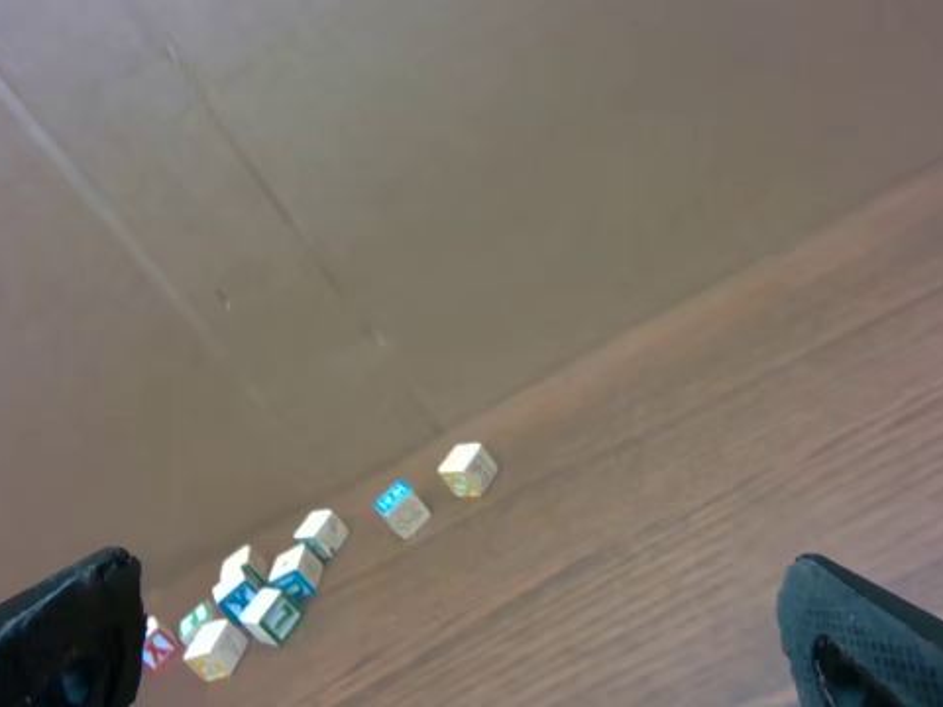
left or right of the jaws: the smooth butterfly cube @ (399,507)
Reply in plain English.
From what I can see, left.
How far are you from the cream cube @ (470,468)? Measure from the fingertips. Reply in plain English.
About 41.0 centimetres straight-line.
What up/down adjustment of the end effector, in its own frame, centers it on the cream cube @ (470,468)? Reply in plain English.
Go 22.1 centimetres down.
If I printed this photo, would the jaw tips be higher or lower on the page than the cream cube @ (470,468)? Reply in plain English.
The jaw tips are lower in the photo.
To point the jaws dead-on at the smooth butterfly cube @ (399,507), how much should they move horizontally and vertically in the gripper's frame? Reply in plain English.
Shift 6.3 centimetres left and 25.3 centimetres down.
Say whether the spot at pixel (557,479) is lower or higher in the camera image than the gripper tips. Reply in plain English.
In the camera image, the spot at pixel (557,479) appears higher than the gripper tips.
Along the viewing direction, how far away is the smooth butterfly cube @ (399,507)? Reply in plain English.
That's 50.8 centimetres.
